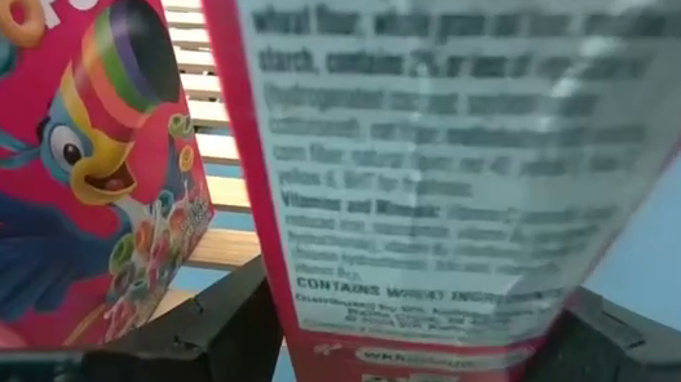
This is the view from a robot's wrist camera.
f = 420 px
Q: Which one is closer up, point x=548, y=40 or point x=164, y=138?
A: Point x=548, y=40.
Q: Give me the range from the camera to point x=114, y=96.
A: 3.8 inches.
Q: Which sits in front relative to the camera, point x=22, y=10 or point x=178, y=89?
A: Point x=22, y=10.
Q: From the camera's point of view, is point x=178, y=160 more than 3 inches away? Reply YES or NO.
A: YES.
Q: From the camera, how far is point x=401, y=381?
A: 3.0 inches.
